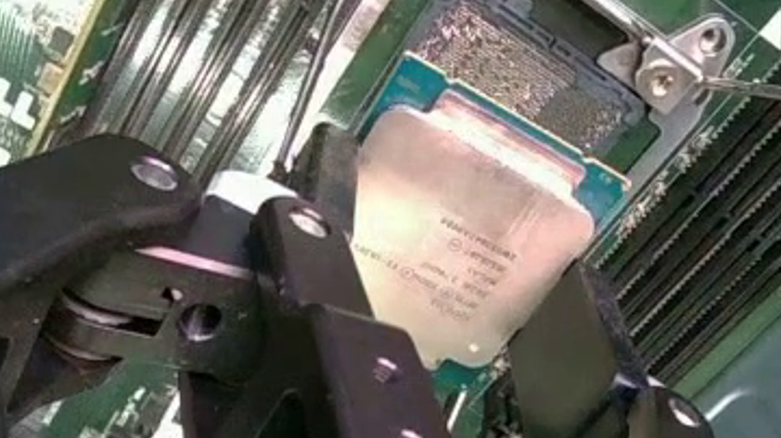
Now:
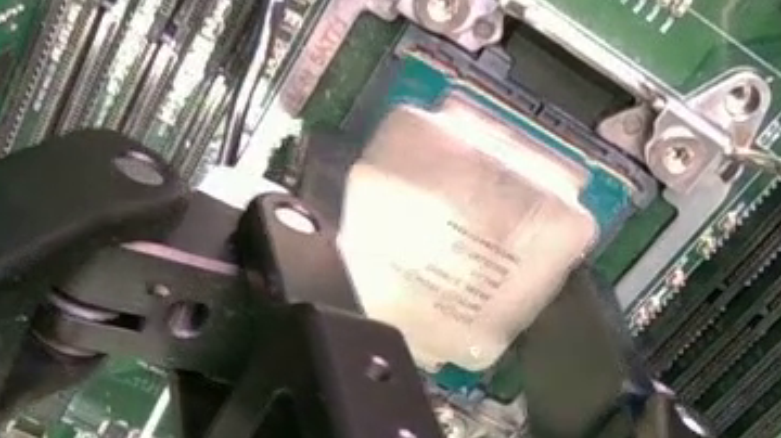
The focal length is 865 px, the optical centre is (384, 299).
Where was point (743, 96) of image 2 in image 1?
[712, 38]
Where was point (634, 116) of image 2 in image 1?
[627, 50]
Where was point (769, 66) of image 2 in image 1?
[733, 12]
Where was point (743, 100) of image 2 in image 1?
[712, 41]
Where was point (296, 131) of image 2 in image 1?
[359, 57]
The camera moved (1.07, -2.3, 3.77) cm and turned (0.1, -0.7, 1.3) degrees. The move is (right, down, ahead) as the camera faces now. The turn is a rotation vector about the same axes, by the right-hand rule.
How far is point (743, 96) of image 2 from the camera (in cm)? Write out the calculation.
Match in image 1: (712, 38)
Lens distortion: small
Corrected for the turn = (712, 38) rotated by (-0.1, 0.7, -1.3) degrees = (718, 31)
Disparity in y = 31 - 96 = -65 px
Pixels from centre = 31 - 299 = -268 px
Depth = (focal length * move down - pixels from centre * move ahead) / disparity = (865 * (-2.3) - (-268) * 3.77) / (-65) = (-1989.5 - (-1010.36)) / (-65) = -979.14 / (-65) = 15.1 cm
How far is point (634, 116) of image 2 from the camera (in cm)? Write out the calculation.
Match in image 1: (627, 50)
Lens distortion: small
Corrected for the turn = (627, 50) rotated by (-0.1, 0.7, -1.3) degrees = (633, 45)
Disparity in y = 45 - 116 = -71 px
Pixels from centre = 45 - 299 = -254 px
Depth = (focal length * move down - pixels from centre * move ahead) / disparity = (865 * (-2.3) - (-254) * 3.77) / (-71) = (-1989.5 - (-957.58)) / (-71) = -1031.92 / (-71) = 14.5 cm
